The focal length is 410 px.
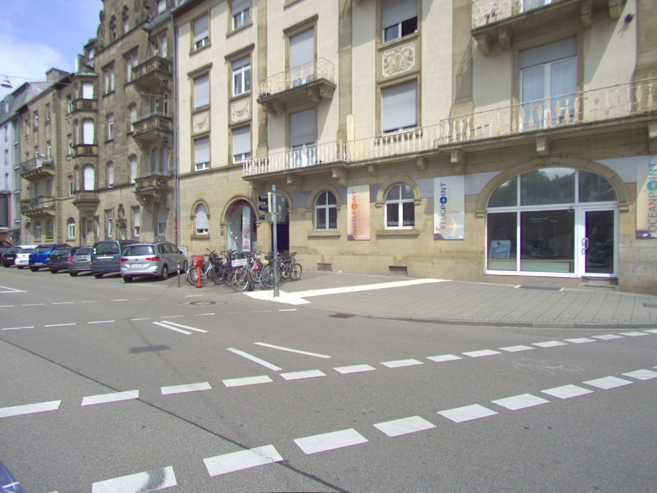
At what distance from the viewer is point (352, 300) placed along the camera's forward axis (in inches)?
451

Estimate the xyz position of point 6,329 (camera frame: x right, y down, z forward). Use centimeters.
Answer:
(-608, 153, 738)

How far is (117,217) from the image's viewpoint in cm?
3003

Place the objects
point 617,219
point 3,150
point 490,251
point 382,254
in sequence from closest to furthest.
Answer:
point 617,219
point 490,251
point 382,254
point 3,150

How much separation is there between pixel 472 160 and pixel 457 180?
0.80 metres

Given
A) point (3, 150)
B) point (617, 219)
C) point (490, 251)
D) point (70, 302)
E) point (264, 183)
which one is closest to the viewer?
point (70, 302)

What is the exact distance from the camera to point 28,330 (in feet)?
24.3

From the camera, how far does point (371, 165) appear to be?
54.0 feet

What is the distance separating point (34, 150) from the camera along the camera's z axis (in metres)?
39.6

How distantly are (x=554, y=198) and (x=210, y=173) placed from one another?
56.7ft

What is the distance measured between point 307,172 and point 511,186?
8142 millimetres

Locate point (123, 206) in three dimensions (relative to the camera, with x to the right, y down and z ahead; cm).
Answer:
(-1534, -287, 2969)

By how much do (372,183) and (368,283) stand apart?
433 centimetres

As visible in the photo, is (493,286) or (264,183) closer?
(493,286)

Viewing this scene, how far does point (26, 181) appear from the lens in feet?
138

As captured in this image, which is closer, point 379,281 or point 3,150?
point 379,281

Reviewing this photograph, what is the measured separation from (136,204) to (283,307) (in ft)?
72.6

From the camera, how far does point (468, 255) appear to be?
575 inches

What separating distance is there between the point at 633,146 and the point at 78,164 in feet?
115

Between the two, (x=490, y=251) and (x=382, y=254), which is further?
(x=382, y=254)

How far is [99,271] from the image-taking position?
18578 millimetres

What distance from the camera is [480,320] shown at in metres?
8.63

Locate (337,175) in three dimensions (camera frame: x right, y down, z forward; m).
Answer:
(0.34, -2.86, 16.99)
